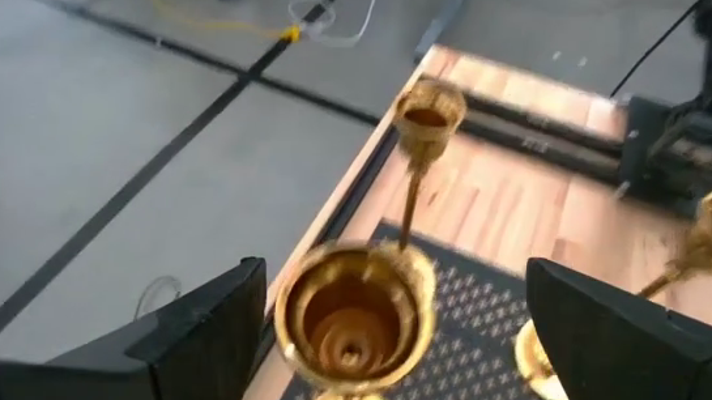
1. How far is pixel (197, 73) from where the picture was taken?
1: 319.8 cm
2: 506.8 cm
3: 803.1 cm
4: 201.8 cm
4
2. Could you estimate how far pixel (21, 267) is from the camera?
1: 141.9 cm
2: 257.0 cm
1
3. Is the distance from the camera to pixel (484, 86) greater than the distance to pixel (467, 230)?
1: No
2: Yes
2
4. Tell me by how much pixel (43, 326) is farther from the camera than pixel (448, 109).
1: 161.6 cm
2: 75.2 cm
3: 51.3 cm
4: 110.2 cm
4
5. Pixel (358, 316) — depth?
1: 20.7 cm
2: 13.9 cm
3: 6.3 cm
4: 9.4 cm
1
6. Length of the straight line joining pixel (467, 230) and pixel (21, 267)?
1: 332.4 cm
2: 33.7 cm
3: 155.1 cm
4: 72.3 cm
3
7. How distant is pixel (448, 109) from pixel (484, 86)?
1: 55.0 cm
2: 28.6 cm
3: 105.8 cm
1
